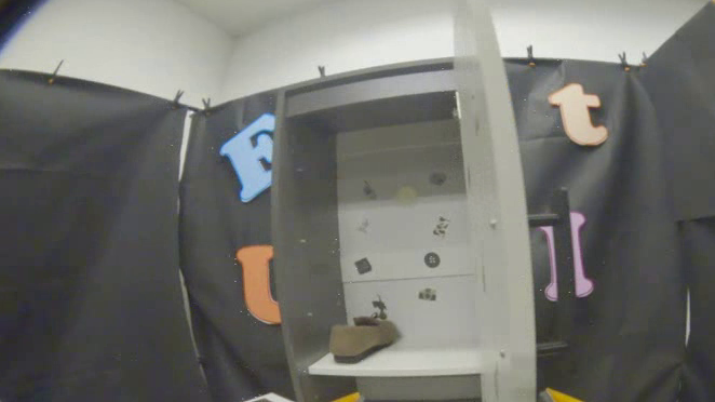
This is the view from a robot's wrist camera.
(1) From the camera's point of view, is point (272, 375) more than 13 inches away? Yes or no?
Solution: Yes.
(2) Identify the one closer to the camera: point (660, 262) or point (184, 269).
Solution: point (660, 262)
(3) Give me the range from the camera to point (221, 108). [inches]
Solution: 41.9
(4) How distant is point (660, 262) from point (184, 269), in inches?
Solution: 51.2
